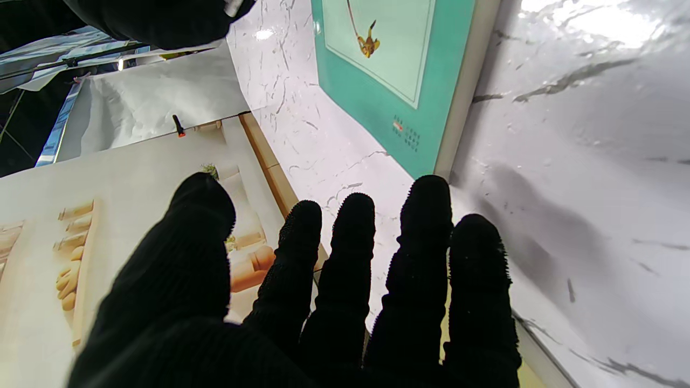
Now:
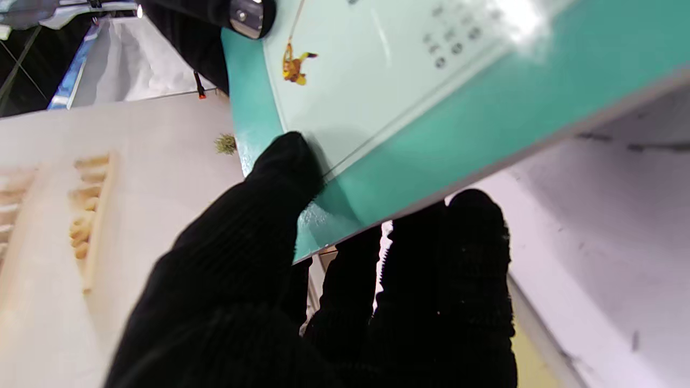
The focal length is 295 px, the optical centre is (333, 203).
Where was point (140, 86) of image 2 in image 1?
[123, 135]
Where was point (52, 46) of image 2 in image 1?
[37, 109]
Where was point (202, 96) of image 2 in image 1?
[182, 134]
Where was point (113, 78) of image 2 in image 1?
[96, 131]
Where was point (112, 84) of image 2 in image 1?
[96, 137]
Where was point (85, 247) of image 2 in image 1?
[73, 298]
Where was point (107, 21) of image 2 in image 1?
[87, 78]
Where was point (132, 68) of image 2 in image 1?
[115, 119]
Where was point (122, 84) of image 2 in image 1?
[105, 136]
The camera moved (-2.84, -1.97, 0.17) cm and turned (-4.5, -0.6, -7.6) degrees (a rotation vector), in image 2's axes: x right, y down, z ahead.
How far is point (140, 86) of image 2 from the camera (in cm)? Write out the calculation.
Match in image 1: (123, 135)
Lens distortion: small
With the camera's turn undone = (123, 135) rotated by (4.5, 0.6, 7.6) degrees = (135, 83)
Shift in x = 135 - 140 = -5 px, too small to triangulate
Estimated depth ~ 200.0 cm
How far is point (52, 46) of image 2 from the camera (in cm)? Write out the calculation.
Match in image 1: (37, 109)
Lens distortion: too large to triangulate
Estimated depth ~ 382.7 cm
